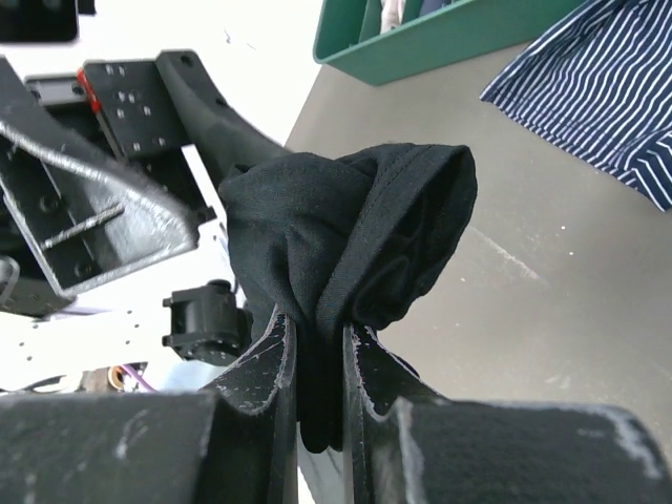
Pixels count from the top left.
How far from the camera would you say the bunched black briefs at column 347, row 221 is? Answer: 5.1 inches or so.
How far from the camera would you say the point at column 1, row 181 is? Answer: 6.3 inches or so.
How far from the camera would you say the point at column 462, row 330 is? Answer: 14.2 inches or so.
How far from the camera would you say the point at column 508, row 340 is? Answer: 12.9 inches or so.
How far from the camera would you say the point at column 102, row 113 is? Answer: 7.9 inches or so.
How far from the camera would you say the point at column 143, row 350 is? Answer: 17.6 inches or so.
